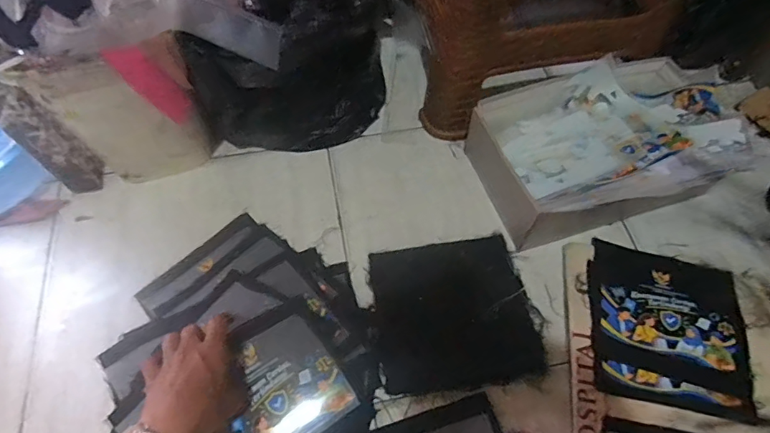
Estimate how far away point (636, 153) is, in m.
0.618
